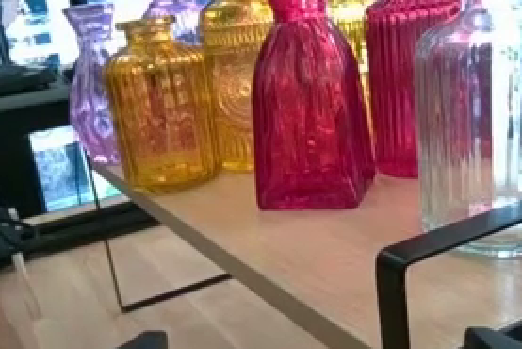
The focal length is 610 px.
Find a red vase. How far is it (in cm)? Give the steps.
Location: (313, 163)
Endpoints: (253, 90), (358, 85)
Size in pixels = sqrt((358 - 253)^2 + (90 - 85)^2) = 105 px
Physical size: about 5.1 cm
Distance = focal length * physical size / size in pixels = 610 * 5.1 / 105 = 29.6 cm
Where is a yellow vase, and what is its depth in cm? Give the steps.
Location: (159, 68)
Endpoints: (146, 20), (174, 190)
Size in pixels = sqrt((174 - 146)^2 + (190 - 20)^2) = 172 px
Physical size: about 9.7 cm
Distance = focal length * physical size / size in pixels = 610 * 9.7 / 172 = 34.4 cm
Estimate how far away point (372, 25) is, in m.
0.314
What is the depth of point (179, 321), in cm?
52.7
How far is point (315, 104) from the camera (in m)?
0.286
